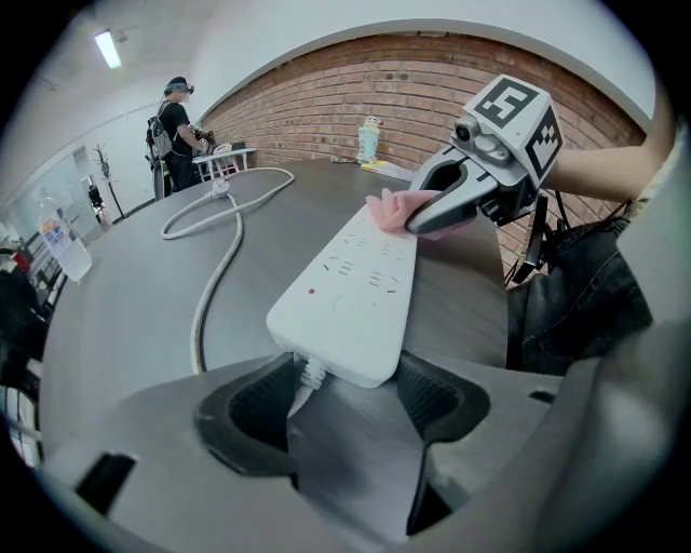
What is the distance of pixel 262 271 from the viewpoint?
16.0cm

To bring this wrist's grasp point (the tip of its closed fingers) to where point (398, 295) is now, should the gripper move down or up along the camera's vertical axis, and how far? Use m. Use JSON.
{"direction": "up", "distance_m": 0.037}

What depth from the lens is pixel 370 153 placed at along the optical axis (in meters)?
0.63

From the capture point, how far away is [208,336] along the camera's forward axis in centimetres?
10.5

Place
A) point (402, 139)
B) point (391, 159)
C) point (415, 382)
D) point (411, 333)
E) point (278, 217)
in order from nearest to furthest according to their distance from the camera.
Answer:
point (415, 382), point (411, 333), point (278, 217), point (402, 139), point (391, 159)

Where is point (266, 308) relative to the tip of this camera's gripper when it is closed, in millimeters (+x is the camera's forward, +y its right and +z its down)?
(21, -77, -24)

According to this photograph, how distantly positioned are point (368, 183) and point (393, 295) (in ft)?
1.42

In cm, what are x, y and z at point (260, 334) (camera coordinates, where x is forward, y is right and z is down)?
(11.4, -6.6, 4.7)

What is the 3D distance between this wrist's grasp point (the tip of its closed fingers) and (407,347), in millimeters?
41

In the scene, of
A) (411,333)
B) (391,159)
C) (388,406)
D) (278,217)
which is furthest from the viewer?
(391,159)

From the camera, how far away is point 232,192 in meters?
0.33

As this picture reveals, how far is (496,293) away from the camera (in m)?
0.17

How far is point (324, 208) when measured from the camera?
27.8 cm

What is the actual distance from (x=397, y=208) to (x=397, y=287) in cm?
8.8

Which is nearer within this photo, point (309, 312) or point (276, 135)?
point (309, 312)

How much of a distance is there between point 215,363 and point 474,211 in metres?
0.27

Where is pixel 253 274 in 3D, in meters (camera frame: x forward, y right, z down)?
(0.156, -0.096, 0.001)

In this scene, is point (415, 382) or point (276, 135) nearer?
point (415, 382)

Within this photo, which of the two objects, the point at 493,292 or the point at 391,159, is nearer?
the point at 493,292

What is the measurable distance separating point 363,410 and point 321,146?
1.24 metres

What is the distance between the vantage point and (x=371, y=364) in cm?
9.0

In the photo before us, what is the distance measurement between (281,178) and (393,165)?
0.53 metres

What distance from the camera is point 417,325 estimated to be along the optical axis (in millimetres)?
131

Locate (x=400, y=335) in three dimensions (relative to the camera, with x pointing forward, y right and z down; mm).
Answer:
(103, 36, 41)

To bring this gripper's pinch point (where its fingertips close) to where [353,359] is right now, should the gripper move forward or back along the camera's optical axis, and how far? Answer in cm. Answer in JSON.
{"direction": "back", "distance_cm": 2.7}

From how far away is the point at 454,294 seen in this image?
160mm

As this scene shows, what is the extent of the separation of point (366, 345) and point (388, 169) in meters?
0.72
